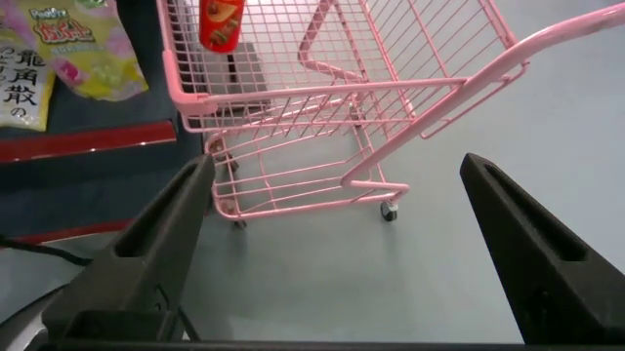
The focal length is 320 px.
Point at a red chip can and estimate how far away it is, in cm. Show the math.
Location: (222, 22)
Edges: (199, 26), (240, 26)
Span in the image = 240 - 199 = 41 px
True span ≈ 6.3 cm
Distance from the camera = focal length × true span / span in the image = 320 × 6.3 / 41 = 49.2 cm
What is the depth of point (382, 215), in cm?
112.4
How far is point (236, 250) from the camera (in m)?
1.016
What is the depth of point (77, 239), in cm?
93.3
